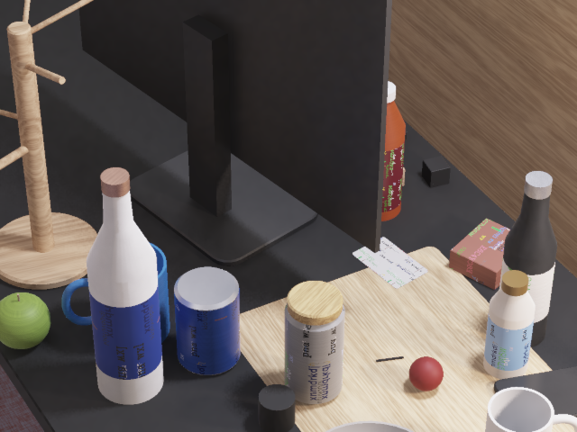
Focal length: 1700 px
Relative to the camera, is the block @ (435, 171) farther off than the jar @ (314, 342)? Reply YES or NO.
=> YES.
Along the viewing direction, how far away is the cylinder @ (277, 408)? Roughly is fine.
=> About 6 feet.
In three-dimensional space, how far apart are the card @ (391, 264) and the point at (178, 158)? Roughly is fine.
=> 1 foot or so.
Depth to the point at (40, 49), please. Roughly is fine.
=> Estimated at 8 feet.
